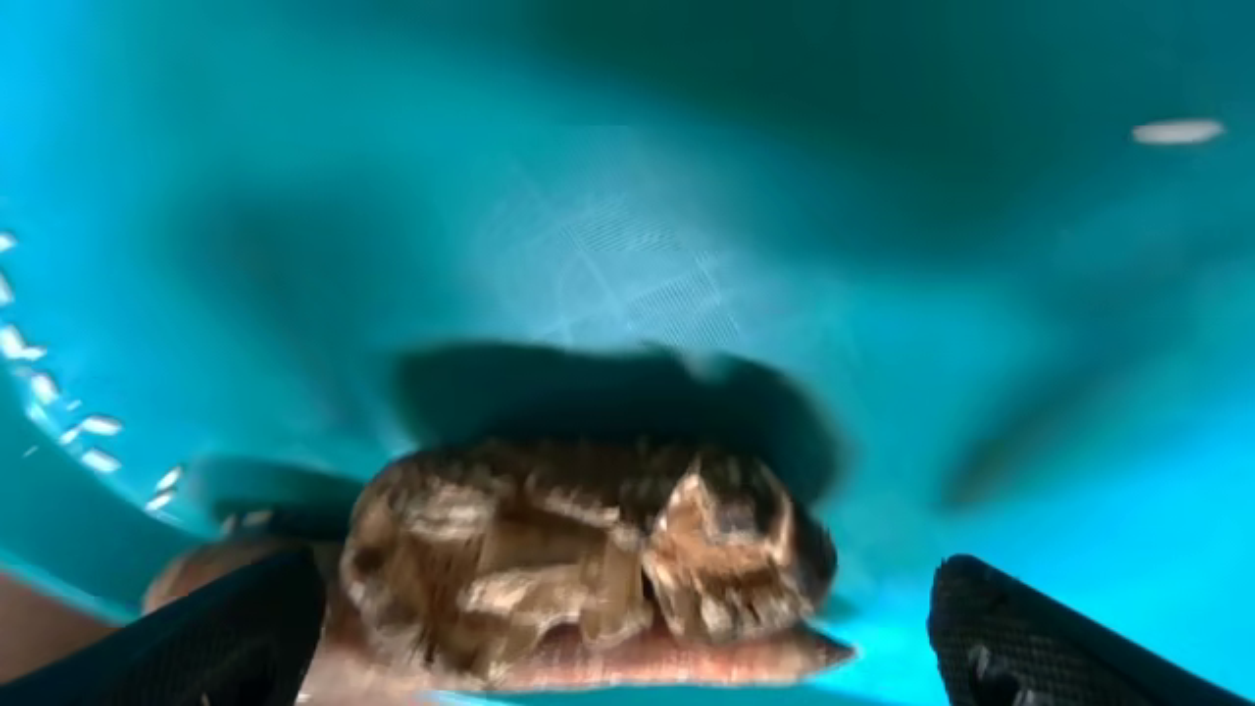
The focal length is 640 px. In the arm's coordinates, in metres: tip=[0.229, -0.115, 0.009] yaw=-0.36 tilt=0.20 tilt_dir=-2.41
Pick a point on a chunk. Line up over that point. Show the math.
Chunk: pixel (589, 559)
Going straight down, the gripper lands at: (623, 580)
Offset right in the image ≈ -0.005 m
Offset up in the image ≈ 0.005 m
Image right, in the arm's axes = (cos(yaw), sin(yaw)) = (cos(-0.36), sin(-0.36)) = (0.936, -0.352)
Image up, in the arm's axes = (-sin(yaw), cos(yaw)) = (0.352, 0.936)
Move = offset right × image right + offset up × image up = -0.005 × (0.936, -0.352) + 0.005 × (0.352, 0.936) = (-0.003, 0.006) m
Goal = tip + move = (0.229, -0.115) + (-0.003, 0.006) = (0.226, -0.109) m
Distance to move = √((-0.003)² + 0.006²) = 0.007 m
Lined up to begin with (within 0.02 m)? 0.007 < 0.02, so yes
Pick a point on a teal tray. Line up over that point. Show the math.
Teal tray: pixel (785, 236)
Going straight down, the gripper lands at: (623, 580)
Offset right in the image ≈ 0.018 m
Offset up in the image ≈ 0.049 m
Image right, in the arm's axes = (cos(yaw), sin(yaw)) = (cos(-0.36), sin(-0.36)) = (0.936, -0.352)
Image up, in the arm's axes = (-sin(yaw), cos(yaw)) = (0.352, 0.936)
Move = offset right × image right + offset up × image up = 0.018 × (0.936, -0.352) + 0.049 × (0.352, 0.936) = (0.034, 0.040) m
Goal = tip + move = (0.229, -0.115) + (0.034, 0.040) = (0.263, -0.075) m
Distance to move = √(0.034² + 0.040²) = 0.052 m
Lined up to begin with (within 0.02 m)? 0.052 ≥ 0.02, so no
